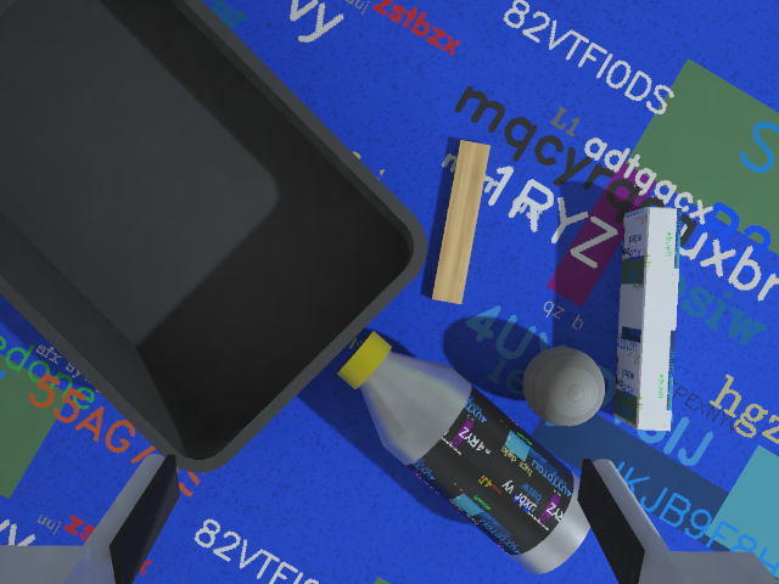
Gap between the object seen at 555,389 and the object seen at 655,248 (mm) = 16
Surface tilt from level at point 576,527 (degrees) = 20
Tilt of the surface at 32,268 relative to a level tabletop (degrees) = 90
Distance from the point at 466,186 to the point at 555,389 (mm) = 123
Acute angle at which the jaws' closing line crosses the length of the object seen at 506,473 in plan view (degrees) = 40
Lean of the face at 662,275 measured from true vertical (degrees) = 90
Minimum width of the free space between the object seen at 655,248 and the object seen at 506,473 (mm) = 40
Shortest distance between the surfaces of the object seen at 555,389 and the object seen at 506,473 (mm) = 11
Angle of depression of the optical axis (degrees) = 89
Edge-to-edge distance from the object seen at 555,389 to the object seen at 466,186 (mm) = 50
